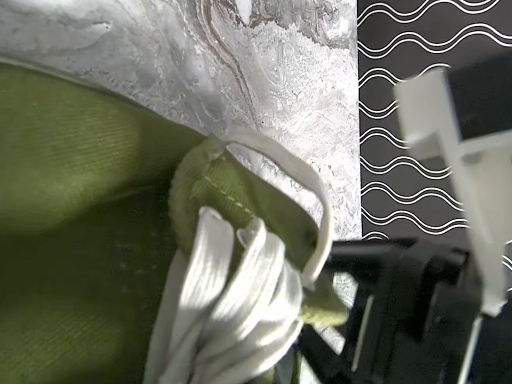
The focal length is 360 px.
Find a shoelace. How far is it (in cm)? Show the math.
Location: (226, 326)
Edge pixels: (159, 309), (283, 355)
Span in the image = √((283 - 159)² + (355 - 309)²) = 132 px
Actual span ≈ 3.1 cm
Depth = focal length × actual span / span in the image = 360 × 3.1 / 132 = 8.5 cm
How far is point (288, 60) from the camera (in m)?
0.28
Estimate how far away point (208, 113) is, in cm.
18.9
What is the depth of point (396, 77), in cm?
51.5
